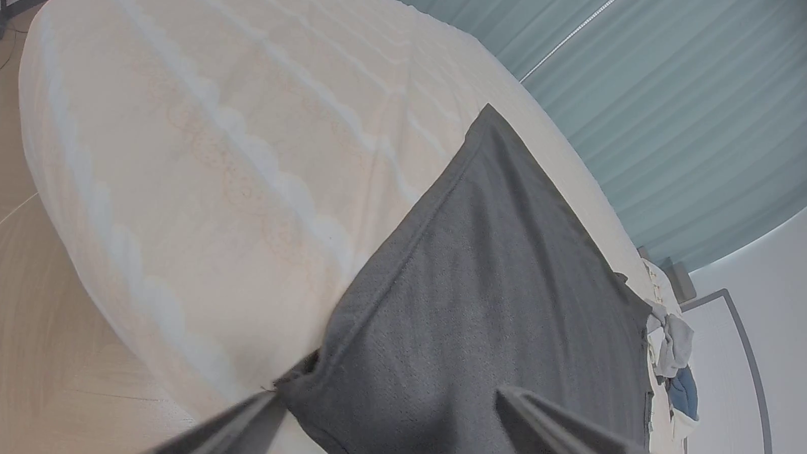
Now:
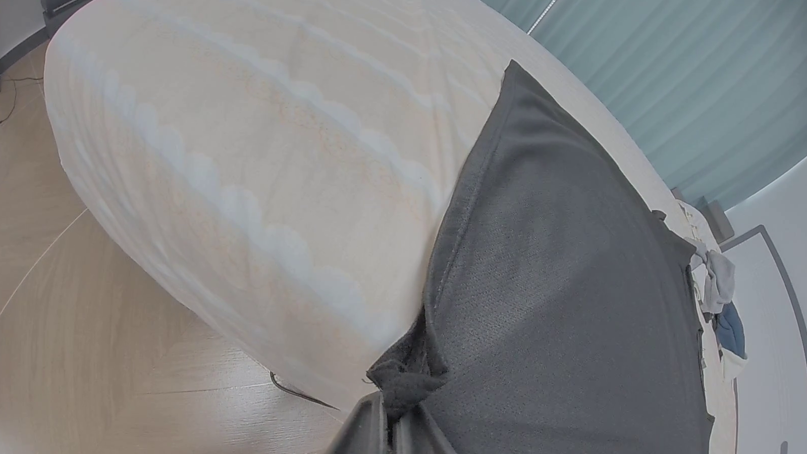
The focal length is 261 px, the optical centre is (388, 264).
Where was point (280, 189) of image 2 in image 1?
[165, 238]
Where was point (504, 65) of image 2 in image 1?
[478, 109]
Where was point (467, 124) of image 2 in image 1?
[413, 173]
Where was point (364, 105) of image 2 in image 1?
[291, 143]
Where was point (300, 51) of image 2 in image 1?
[244, 71]
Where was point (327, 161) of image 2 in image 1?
[223, 210]
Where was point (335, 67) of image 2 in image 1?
[276, 95]
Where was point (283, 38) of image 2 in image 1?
[233, 55]
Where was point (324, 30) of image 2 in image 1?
[284, 49]
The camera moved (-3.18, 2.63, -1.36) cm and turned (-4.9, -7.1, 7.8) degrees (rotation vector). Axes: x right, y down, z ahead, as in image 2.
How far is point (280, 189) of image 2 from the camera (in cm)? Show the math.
Match in image 1: (165, 238)
Lens distortion: too large to triangulate
Depth ≈ 10.8 cm
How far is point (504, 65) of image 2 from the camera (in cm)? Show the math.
Match in image 1: (478, 109)
Lens distortion: too large to triangulate
Depth ≈ 31.9 cm
